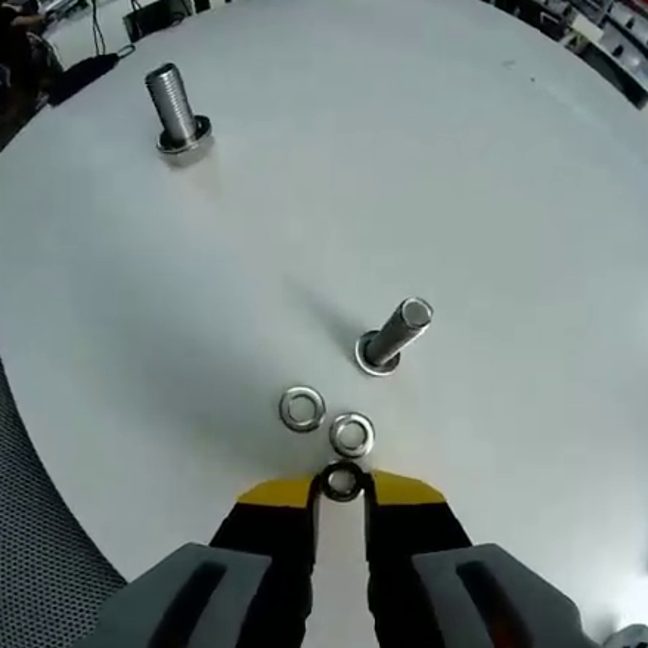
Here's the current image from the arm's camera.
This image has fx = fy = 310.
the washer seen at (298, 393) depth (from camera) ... 126 mm.
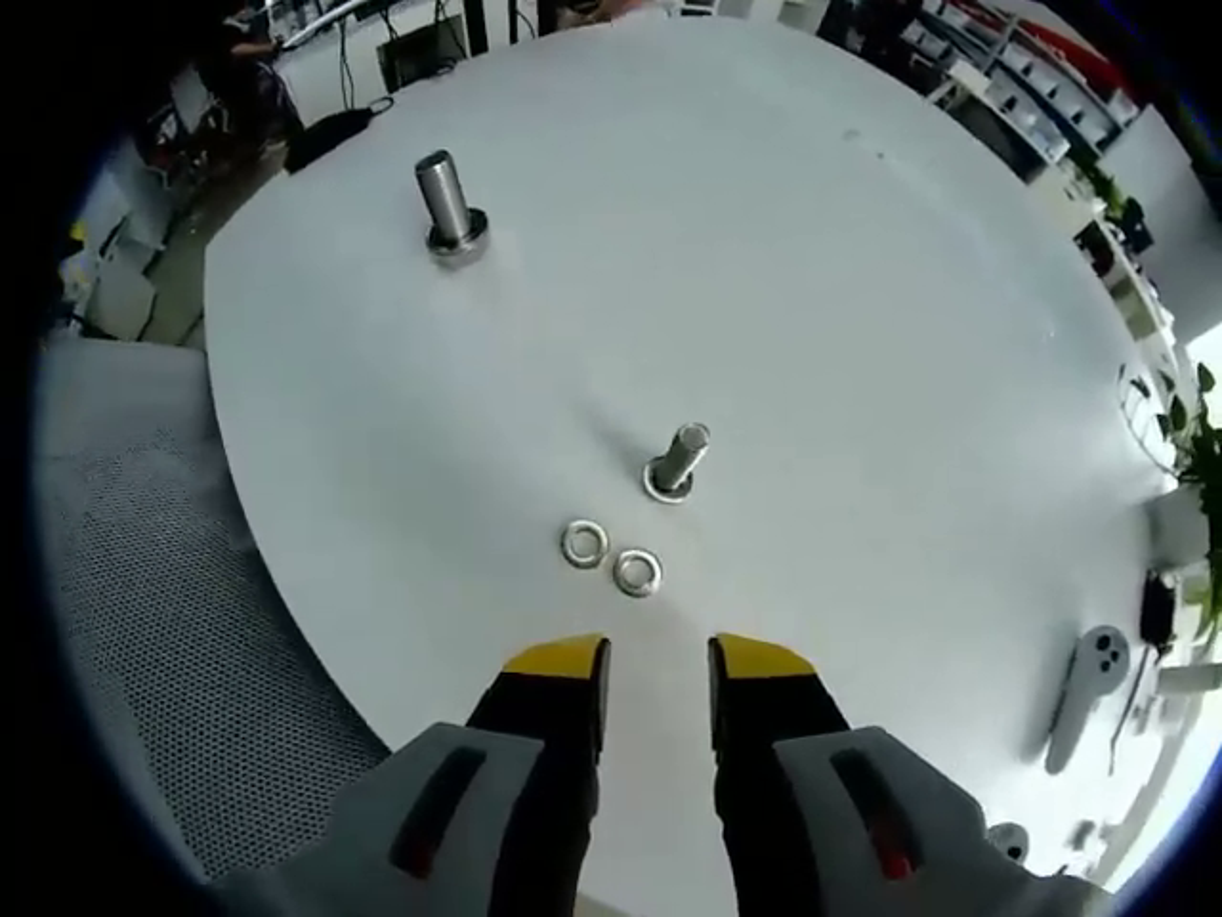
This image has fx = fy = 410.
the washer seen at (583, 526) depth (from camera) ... 153 mm.
